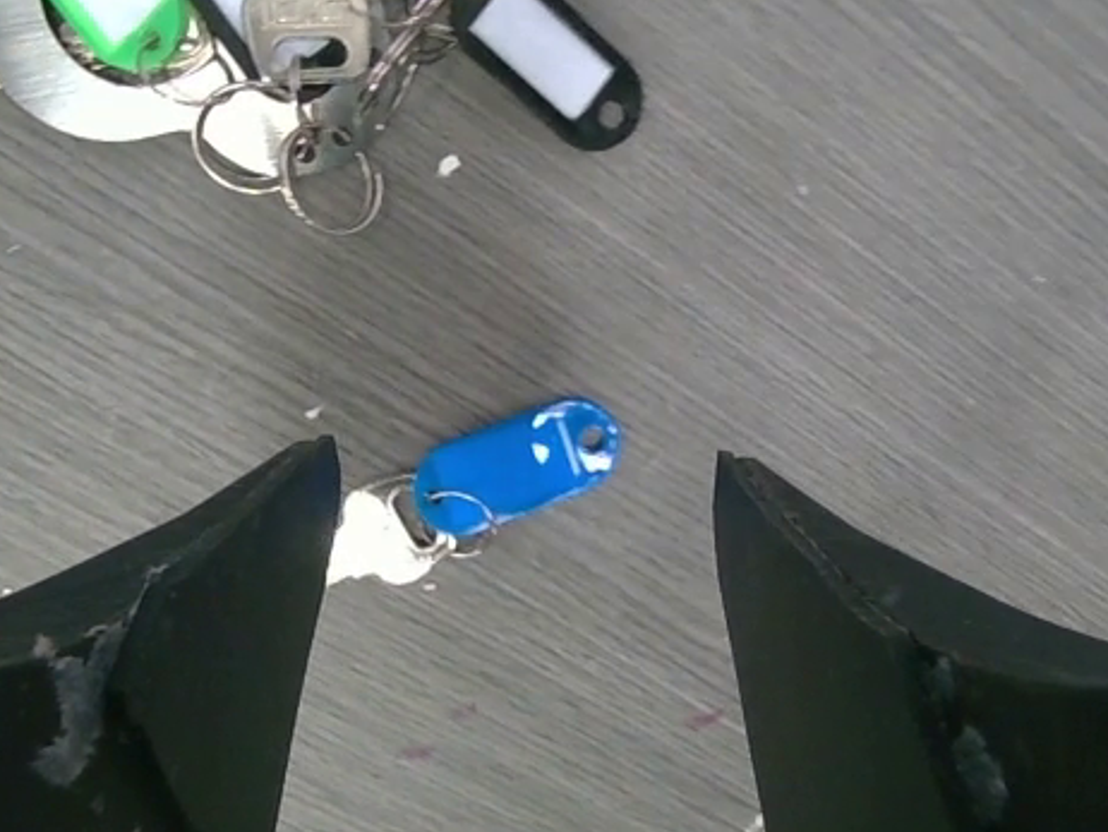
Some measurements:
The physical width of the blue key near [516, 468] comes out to 2.1 cm.
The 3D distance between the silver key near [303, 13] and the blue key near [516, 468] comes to 10.6 cm.
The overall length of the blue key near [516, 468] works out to 4.9 cm.
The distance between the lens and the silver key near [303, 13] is 19.0 cm.
